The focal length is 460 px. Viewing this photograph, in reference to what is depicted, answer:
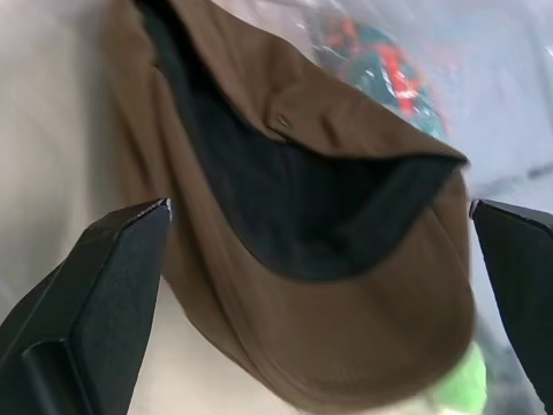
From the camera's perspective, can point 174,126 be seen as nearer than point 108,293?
No

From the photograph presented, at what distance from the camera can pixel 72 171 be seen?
5.68 inches

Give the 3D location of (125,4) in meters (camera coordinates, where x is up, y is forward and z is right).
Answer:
(0.077, 0.169, -0.058)

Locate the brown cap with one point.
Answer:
(310, 297)

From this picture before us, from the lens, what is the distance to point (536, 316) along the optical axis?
8.1 centimetres

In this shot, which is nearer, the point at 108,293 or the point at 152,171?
the point at 108,293

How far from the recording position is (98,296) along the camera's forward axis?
0.067 meters

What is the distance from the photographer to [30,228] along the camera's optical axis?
0.125 meters

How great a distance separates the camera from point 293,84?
0.221 m

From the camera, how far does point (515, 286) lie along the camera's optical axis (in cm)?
8.7

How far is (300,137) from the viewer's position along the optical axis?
0.207m

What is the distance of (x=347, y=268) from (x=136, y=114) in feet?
0.300

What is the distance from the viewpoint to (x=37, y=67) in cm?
14.9

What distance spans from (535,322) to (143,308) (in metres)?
0.072

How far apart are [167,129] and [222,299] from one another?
5.3 cm

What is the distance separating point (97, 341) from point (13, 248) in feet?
0.223

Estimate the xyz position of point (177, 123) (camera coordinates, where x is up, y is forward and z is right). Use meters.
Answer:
(0.026, 0.141, -0.031)

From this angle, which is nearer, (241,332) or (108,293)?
(108,293)
